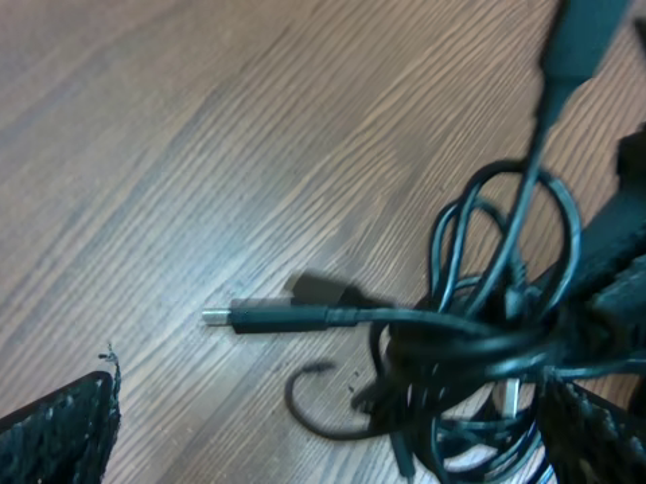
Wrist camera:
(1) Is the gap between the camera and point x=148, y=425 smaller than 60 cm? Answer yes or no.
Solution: Yes
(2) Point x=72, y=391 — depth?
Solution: Approximately 8.1 cm
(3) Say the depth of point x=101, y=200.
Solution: Approximately 36.6 cm
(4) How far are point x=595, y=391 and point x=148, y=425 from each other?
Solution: Approximately 38.6 cm
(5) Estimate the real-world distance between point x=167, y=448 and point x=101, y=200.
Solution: Approximately 20.3 cm
